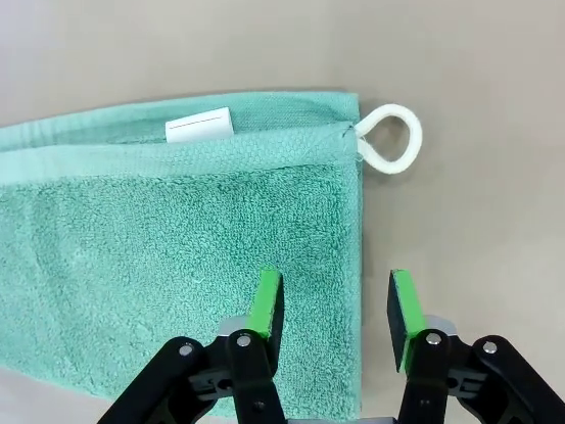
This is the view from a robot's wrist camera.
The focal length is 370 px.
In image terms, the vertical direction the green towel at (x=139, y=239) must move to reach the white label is up.
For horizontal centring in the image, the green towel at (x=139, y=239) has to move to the right.
